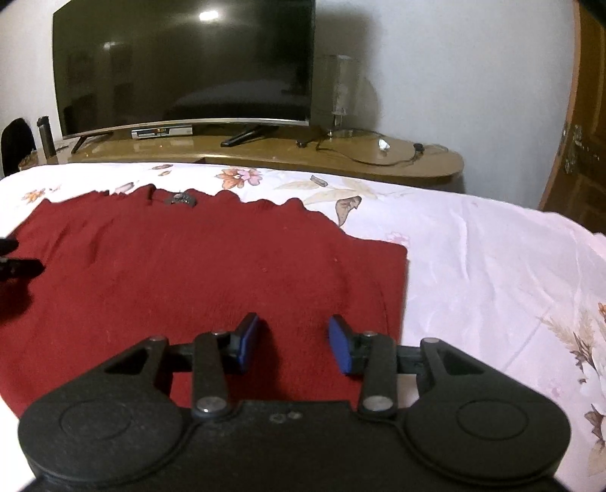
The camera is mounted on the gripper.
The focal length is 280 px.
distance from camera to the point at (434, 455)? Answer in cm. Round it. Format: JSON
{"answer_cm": 4}

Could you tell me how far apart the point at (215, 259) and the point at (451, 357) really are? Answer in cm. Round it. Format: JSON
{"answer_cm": 17}

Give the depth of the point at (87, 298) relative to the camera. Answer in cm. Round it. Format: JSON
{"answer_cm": 16}

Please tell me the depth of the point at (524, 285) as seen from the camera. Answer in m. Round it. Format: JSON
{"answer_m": 0.21}

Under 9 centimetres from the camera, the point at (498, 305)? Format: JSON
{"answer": false}

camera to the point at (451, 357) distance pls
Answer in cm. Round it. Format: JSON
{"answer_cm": 8}

